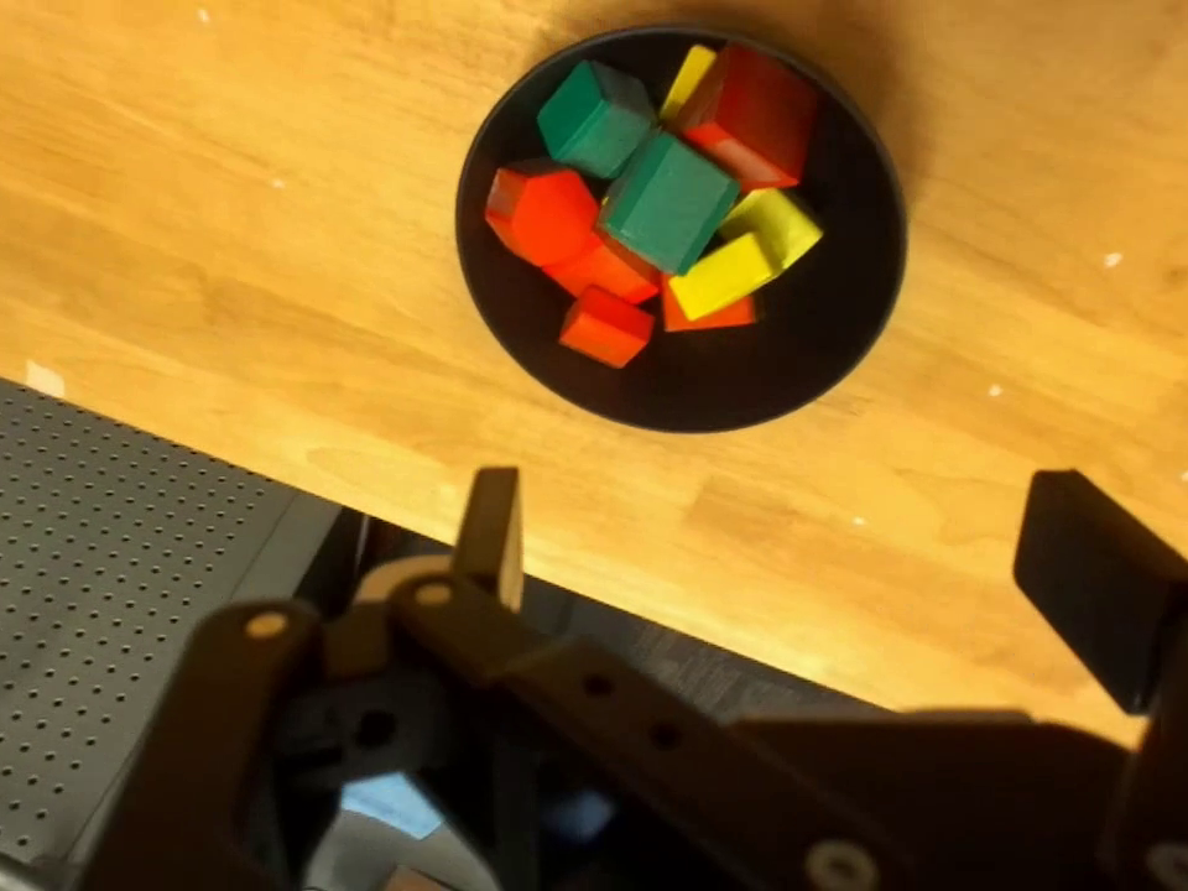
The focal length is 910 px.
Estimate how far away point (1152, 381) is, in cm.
39.9
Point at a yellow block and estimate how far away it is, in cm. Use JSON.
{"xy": [735, 267], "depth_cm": 36.6}
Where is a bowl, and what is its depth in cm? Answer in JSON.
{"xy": [719, 379], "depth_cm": 40.9}
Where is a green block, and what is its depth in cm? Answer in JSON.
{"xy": [598, 119], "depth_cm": 32.5}
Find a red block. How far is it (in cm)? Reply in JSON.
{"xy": [746, 119], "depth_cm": 32.1}
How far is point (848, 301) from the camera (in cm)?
36.7
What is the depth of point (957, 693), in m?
0.557
